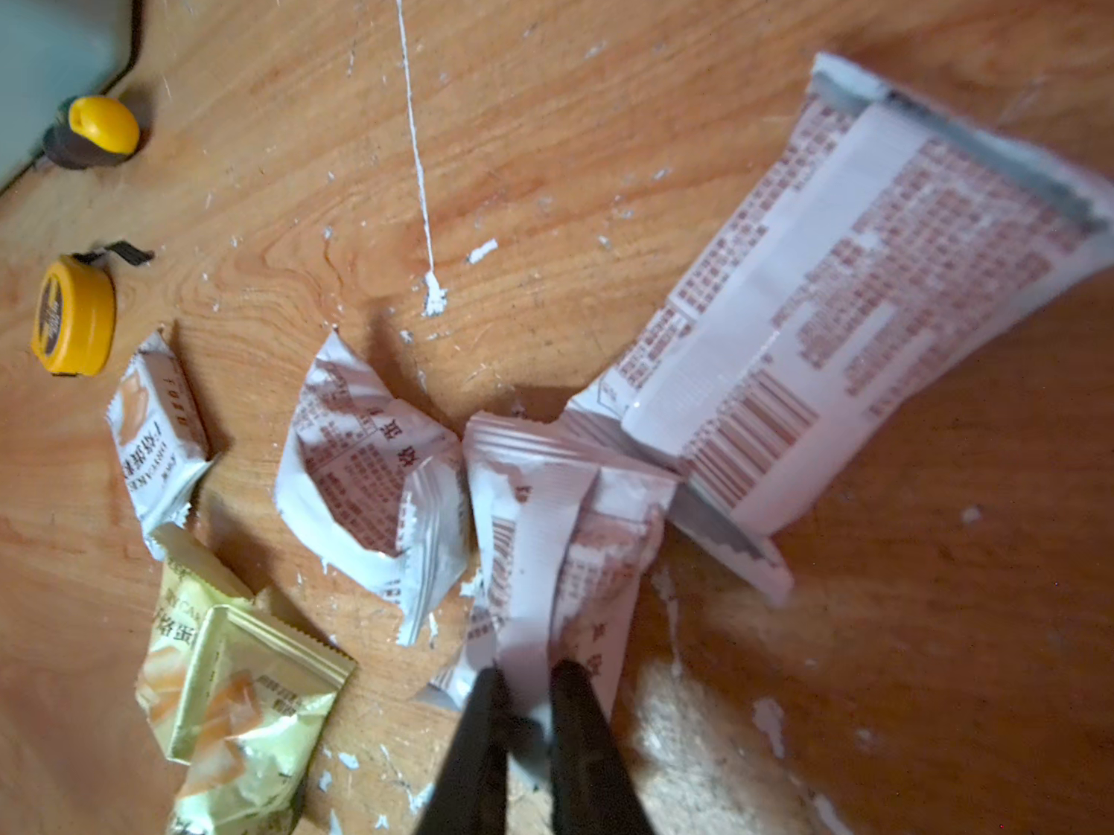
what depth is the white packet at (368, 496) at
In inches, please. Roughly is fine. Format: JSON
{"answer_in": 5}
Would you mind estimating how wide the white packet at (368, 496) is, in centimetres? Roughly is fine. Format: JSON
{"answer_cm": 6}
